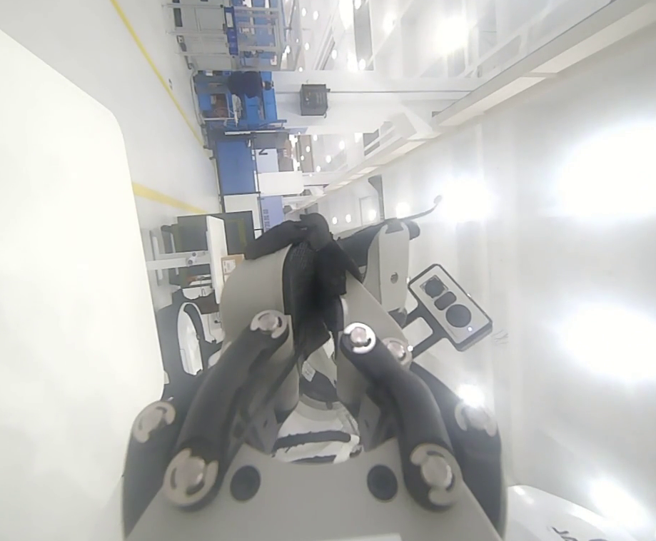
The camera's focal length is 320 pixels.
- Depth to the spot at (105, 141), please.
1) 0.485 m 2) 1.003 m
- 1
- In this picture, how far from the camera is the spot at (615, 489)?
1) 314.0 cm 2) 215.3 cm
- 1
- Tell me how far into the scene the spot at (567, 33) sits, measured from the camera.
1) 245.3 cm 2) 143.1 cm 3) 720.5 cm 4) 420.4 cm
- 1
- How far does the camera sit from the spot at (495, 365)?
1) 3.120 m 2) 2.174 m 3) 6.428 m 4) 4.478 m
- 4
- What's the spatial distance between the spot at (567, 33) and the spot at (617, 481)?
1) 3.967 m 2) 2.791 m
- 1
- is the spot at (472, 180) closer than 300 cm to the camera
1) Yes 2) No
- 2
